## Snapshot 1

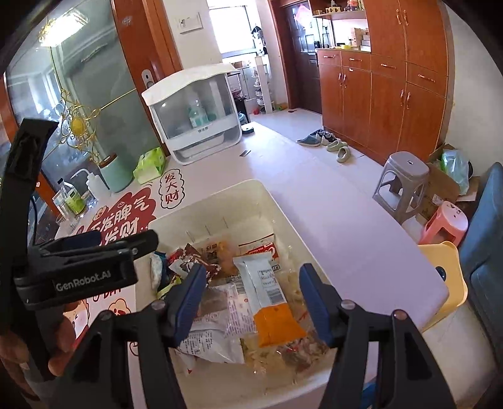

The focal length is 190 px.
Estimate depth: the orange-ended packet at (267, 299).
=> 195 mm.
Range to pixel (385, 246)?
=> 280 mm.
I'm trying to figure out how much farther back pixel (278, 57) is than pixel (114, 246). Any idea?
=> 2152 mm.
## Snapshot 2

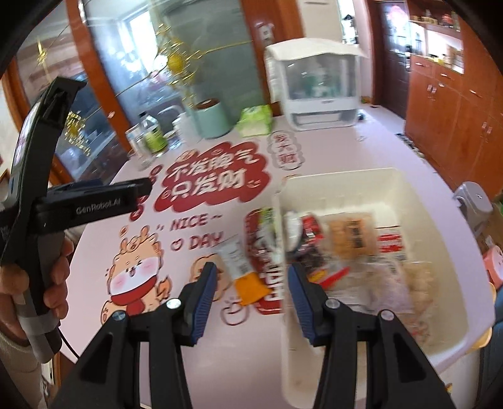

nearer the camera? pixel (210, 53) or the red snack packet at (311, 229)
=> The red snack packet at (311, 229).
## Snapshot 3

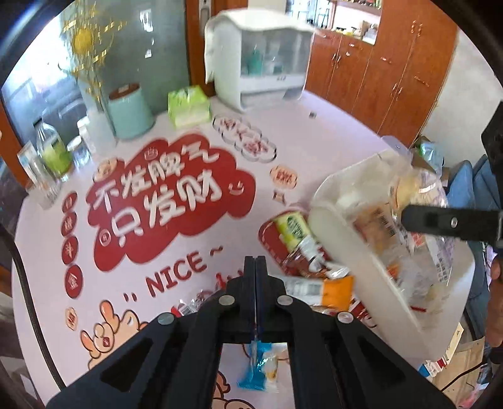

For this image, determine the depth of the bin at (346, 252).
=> 221 mm.
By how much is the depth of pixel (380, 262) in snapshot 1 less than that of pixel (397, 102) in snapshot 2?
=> 1593 mm.
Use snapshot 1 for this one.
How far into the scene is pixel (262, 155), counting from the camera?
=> 551 mm.
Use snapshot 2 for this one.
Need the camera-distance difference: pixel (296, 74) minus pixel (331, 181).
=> 127 mm.
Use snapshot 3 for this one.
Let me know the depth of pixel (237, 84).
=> 394 mm.
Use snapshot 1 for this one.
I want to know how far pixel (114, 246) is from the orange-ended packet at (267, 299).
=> 158 mm.
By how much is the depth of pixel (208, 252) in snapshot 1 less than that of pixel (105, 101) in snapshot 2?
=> 235 mm.
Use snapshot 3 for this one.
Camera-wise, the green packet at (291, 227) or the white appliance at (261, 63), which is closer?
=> The green packet.
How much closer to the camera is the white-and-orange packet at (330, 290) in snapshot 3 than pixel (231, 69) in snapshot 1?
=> 246 mm.
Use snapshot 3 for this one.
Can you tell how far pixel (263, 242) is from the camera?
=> 279 mm.
